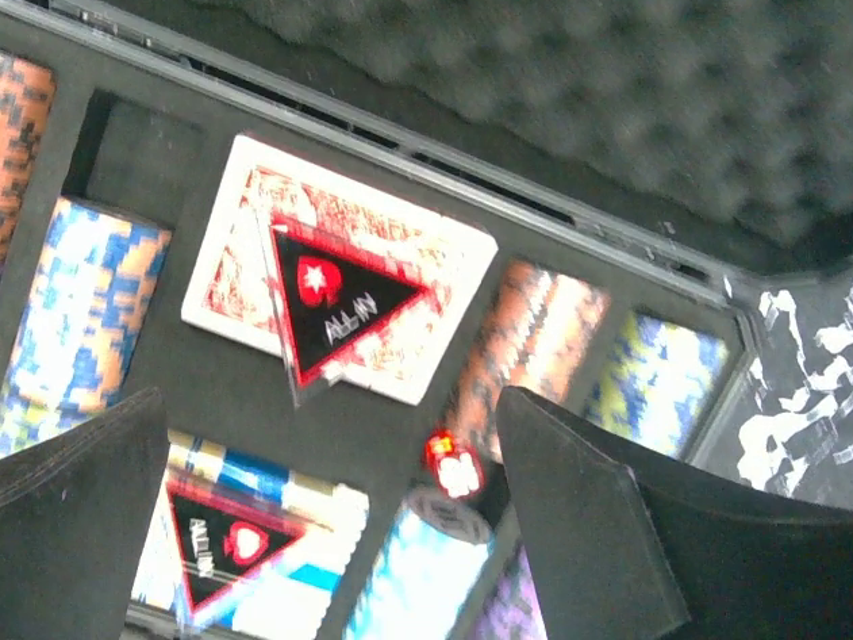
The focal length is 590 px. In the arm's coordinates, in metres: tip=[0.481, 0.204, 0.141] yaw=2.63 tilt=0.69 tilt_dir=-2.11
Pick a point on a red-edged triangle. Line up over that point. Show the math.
Red-edged triangle: pixel (350, 288)
Where the gripper would land: (330, 349)
Offset right in the image ≈ 0.007 m
Offset up in the image ≈ 0.021 m
Image right, in the arm's axes = (cos(yaw), sin(yaw)) = (cos(2.63), sin(2.63)) = (-0.872, 0.490)
Image up, in the arm's axes = (-sin(yaw), cos(yaw)) = (-0.490, -0.872)
Move = offset right · image right + offset up · image up = 0.007 · (-0.872, 0.490) + 0.021 · (-0.490, -0.872) = (-0.016, -0.015) m
Goal = tip + move = (0.481, 0.204) + (-0.016, -0.015) = (0.465, 0.189) m
Length of the move = √((-0.016)² + (-0.015)²) = 0.022 m
Lined up already (within 0.02 m)? 0.022 ≥ 0.02, so no
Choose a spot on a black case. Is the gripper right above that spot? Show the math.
Black case: pixel (148, 79)
Where the gripper would land: (330, 349)
Offset right in the image ≈ -0.060 m
Offset up in the image ≈ 0.090 m
Image right, in the arm's axes = (cos(yaw), sin(yaw)) = (cos(2.63), sin(2.63)) = (-0.872, 0.490)
Image up, in the arm's axes = (-sin(yaw), cos(yaw)) = (-0.490, -0.872)
Move = offset right · image right + offset up · image up = -0.060 · (-0.872, 0.490) + 0.090 · (-0.490, -0.872) = (0.008, -0.108) m
Goal = tip + move = (0.481, 0.204) + (0.008, -0.108) = (0.489, 0.096) m
Length of the move = √(0.008² + (-0.108)²) = 0.108 m
Lined up (within 0.02 m)? 0.108 ≥ 0.02, so no
